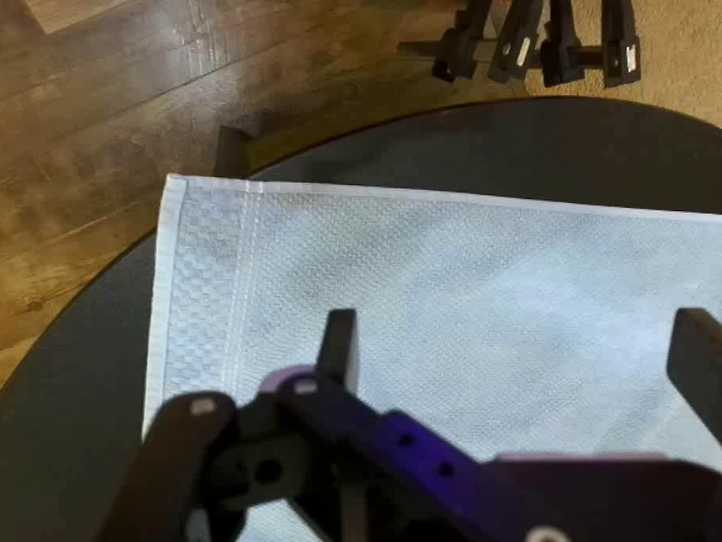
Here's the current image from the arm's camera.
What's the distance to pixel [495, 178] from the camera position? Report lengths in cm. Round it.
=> Looks like 45 cm.
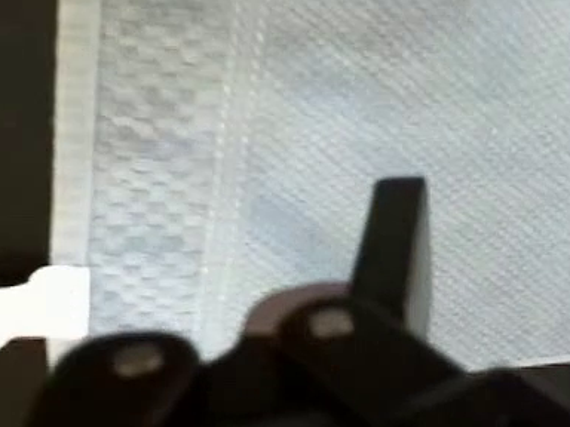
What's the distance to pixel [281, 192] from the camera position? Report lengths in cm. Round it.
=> Looks like 44 cm.
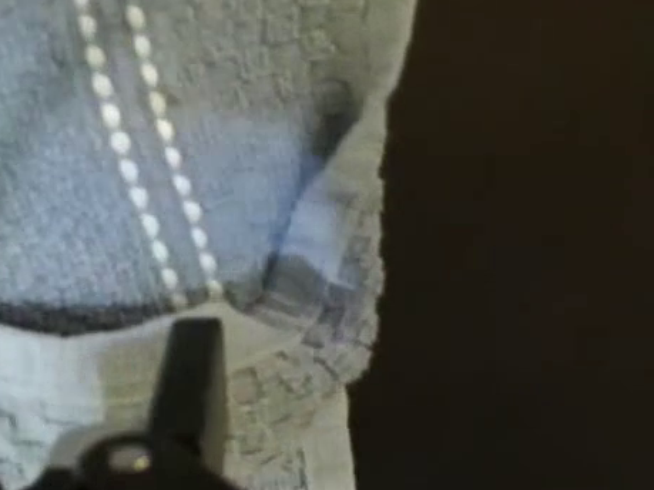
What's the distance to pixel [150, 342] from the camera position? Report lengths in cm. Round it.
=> Looks like 18 cm.
